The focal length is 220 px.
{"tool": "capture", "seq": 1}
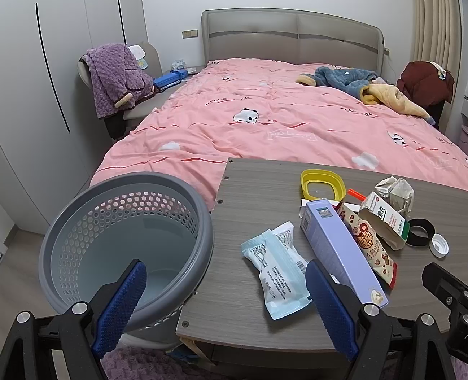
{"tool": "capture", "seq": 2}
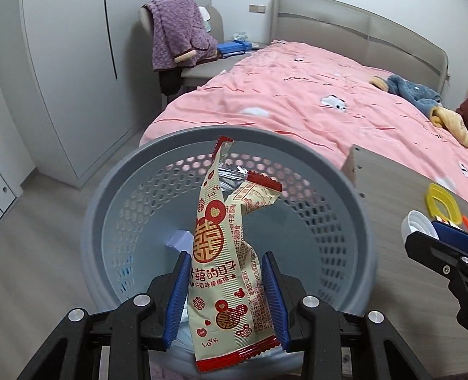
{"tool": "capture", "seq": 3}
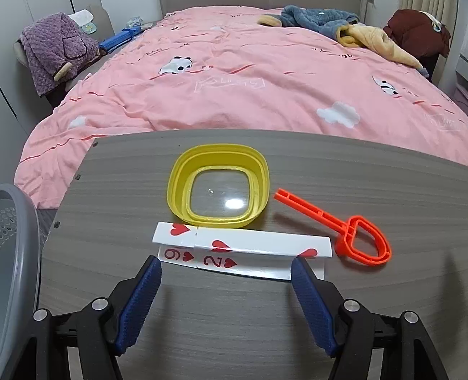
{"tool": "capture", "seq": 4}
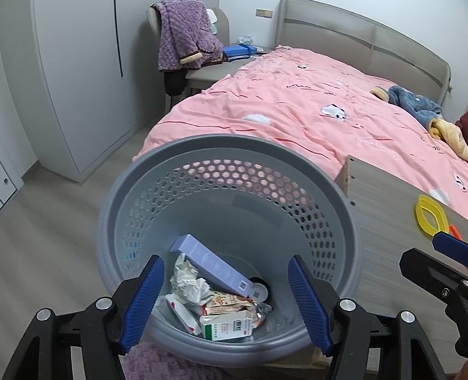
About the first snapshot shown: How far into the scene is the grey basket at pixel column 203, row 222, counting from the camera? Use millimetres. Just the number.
269
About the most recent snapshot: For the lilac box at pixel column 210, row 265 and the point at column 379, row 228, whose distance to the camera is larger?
lilac box at pixel column 210, row 265
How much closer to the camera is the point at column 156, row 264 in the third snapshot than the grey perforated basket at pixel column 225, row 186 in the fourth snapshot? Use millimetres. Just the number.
235
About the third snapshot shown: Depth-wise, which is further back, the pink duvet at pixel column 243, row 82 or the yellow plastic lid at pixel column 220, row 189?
pink duvet
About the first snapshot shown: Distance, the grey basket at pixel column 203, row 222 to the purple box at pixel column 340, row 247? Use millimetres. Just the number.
162
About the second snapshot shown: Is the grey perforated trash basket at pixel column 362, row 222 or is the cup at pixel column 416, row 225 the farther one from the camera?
grey perforated trash basket
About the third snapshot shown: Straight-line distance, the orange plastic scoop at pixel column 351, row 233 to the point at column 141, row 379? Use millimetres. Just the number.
169
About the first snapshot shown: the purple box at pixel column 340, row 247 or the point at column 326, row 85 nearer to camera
purple box at pixel column 340, row 247
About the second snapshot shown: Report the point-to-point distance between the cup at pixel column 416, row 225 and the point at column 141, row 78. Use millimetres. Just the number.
1602
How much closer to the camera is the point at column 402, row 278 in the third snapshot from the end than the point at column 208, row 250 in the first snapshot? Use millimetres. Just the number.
88
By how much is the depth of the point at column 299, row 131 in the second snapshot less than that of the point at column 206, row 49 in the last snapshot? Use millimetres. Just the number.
650
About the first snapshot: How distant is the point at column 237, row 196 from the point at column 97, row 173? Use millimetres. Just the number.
545
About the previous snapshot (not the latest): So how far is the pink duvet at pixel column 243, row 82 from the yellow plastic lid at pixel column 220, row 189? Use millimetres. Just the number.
338
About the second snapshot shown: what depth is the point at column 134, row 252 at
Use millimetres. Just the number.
230
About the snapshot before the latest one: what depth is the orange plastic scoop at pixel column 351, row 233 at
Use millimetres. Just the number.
134
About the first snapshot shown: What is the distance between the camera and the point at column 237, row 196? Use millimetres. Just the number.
336
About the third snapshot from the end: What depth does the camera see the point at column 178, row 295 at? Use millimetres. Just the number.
83
